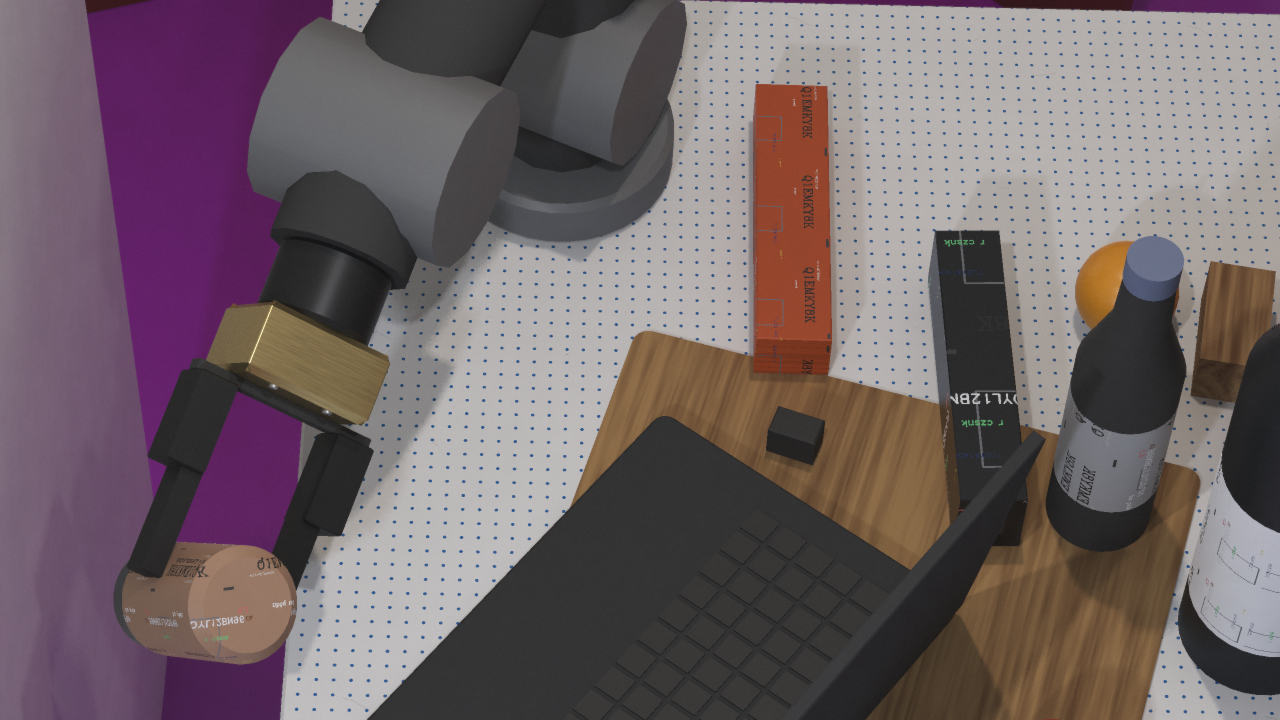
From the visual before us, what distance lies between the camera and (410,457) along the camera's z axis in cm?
210.2

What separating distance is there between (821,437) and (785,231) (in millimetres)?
135

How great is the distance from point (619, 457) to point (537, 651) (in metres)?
0.139

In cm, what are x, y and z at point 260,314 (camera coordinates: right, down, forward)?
(-20.0, -2.4, 193.0)

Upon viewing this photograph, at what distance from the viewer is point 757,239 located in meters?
2.158

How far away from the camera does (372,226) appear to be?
194.3 centimetres

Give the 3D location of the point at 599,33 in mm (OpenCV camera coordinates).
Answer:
(-23, -187, 2101)

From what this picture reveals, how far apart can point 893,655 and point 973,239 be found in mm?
323

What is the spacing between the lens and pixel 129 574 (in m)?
1.948

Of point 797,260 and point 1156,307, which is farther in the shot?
point 797,260

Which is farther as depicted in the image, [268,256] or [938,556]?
[268,256]

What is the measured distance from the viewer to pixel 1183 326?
2.174 m

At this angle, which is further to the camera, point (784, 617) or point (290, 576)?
point (784, 617)

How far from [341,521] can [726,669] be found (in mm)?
228

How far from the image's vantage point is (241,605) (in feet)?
6.168

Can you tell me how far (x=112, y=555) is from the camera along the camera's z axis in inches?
100.13

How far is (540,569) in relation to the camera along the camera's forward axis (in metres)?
2.042
